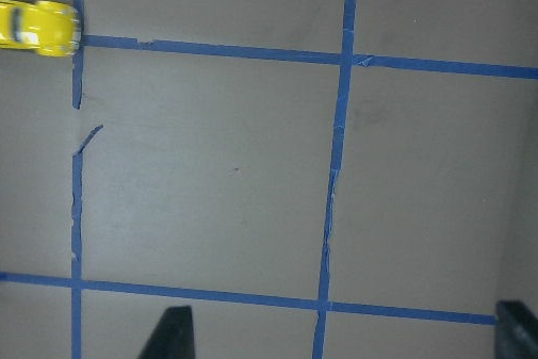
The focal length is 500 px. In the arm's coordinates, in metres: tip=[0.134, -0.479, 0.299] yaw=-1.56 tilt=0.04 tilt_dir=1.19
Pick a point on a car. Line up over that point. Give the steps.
Car: pixel (43, 28)
Going straight down, the gripper lands at: (330, 165)
Offset right in the picture ~ -0.246 m
Offset up in the picture ~ 0.130 m
Picture right, in the arm's axes = (cos(yaw), sin(yaw)) = (cos(-1.56), sin(-1.56)) = (0.011, -1.000)
Picture up, in the arm's axes = (-sin(yaw), cos(yaw)) = (1.000, 0.011)
Move = offset right * picture right + offset up * picture up = -0.246 * (0.011, -1.000) + 0.130 * (1.000, 0.011) = (0.127, 0.247) m
Target = tip + move = (0.134, -0.479) + (0.127, 0.247) = (0.261, -0.232) m
Length of the move = sqrt(0.127**2 + 0.247**2) = 0.278 m
Lined up before moving (within 0.02 m)? 0.278 >= 0.02, so no
